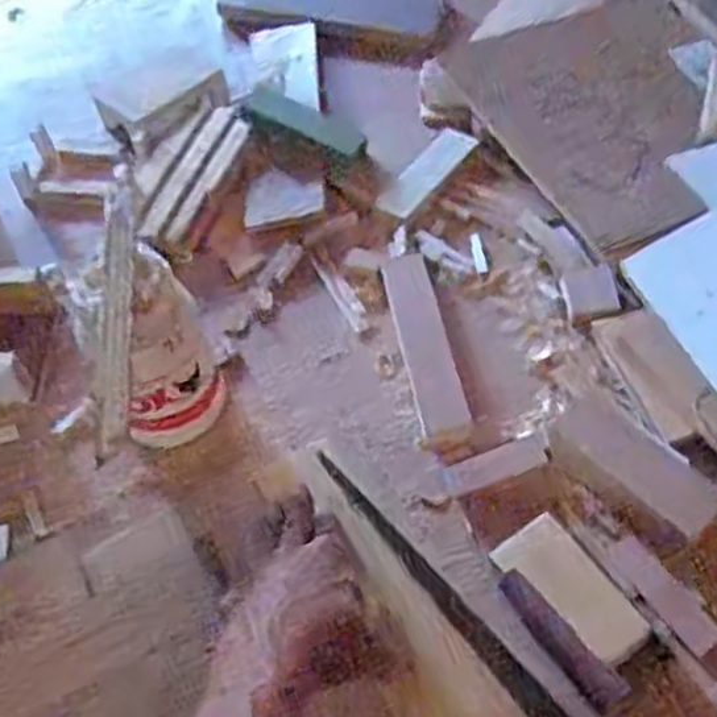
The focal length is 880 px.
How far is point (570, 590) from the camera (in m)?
0.540
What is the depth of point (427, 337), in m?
0.679
